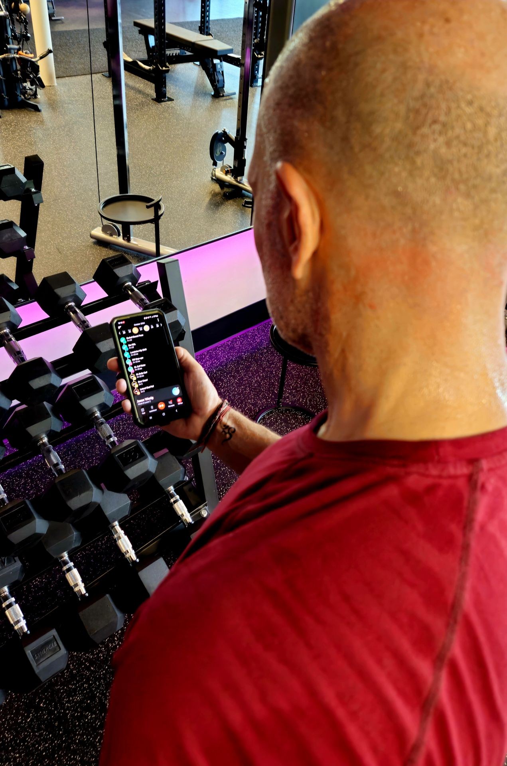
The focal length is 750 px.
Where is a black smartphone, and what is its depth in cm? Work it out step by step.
Location: (151, 368)
Opposite edges: (135, 313), (166, 423)
Size in pixels = √((166 - 135)² + (423 - 313)²) = 114 px
Physical size ≈ 14.9 cm
Depth = focal length · physical size / size in pixels = 750 · 14.9 / 114 = 98.0 cm
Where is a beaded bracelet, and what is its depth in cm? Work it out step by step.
Location: (212, 423)
Opposite edges: (198, 447), (227, 401)
Size in pixels = √((227 - 198)² + (447 - 401)²) = 54 px
Physical size ≈ 7.0 cm
Depth = focal length · physical size / size in pixels = 750 · 7.0 / 54 = 97.2 cm
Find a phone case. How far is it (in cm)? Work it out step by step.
Location: (126, 373)
Opposite edges: (129, 315), (149, 427)
Size in pixels = √((149 - 129)² + (427 - 315)²) = 114 px
Physical size ≈ 14.6 cm
Depth = focal length · physical size / size in pixels = 750 · 14.6 / 114 = 96.1 cm
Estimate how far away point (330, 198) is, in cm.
58.2
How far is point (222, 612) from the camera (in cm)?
54.1
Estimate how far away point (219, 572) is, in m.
0.557
